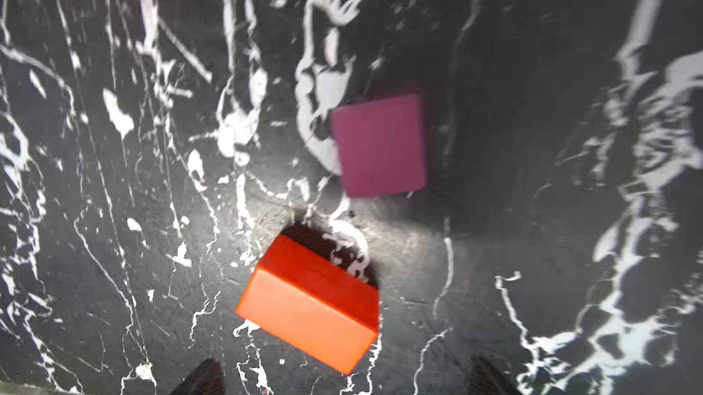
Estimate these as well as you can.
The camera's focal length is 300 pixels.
Q: Ignore everything else; how wide is the purple cube? (in centimetres) Roughly is fine.
A: My estimate is 3 cm.
